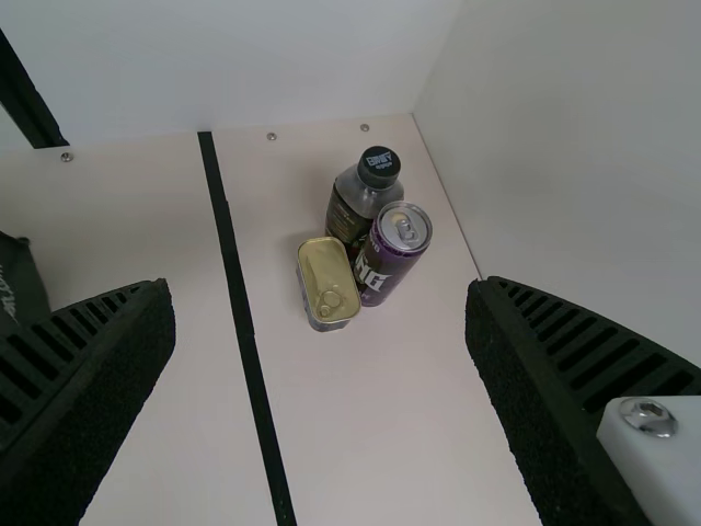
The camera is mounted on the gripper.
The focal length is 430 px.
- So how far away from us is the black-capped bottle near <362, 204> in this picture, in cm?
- 43.4 cm
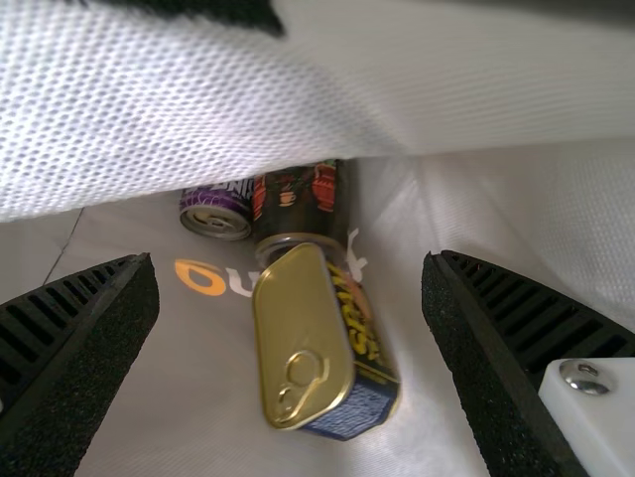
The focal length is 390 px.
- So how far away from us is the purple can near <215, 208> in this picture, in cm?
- 28.9 cm
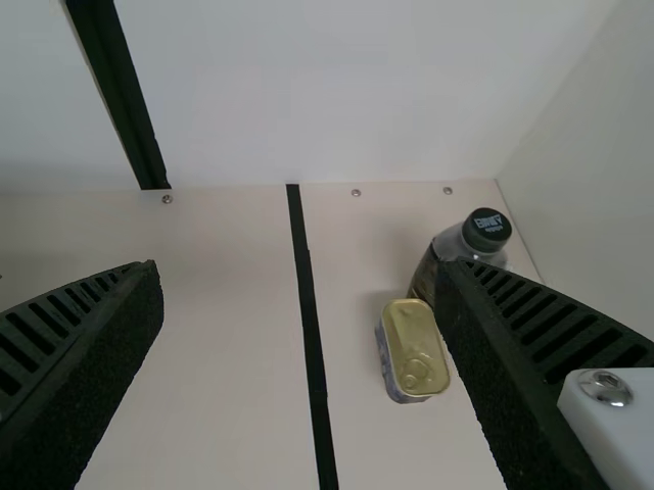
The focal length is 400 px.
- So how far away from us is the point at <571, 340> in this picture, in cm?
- 7.6 cm
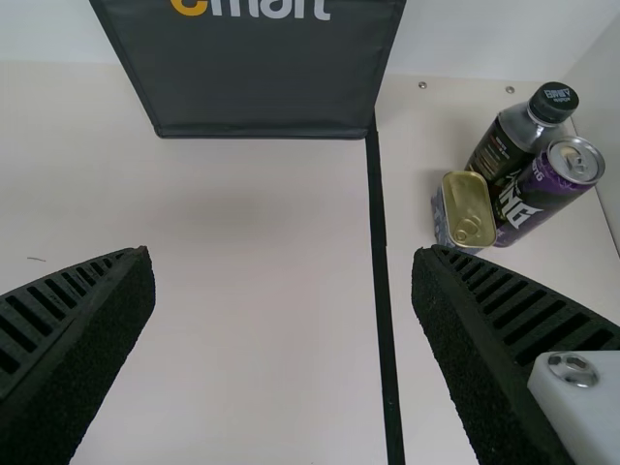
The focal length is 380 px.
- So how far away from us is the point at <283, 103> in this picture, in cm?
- 47.4 cm
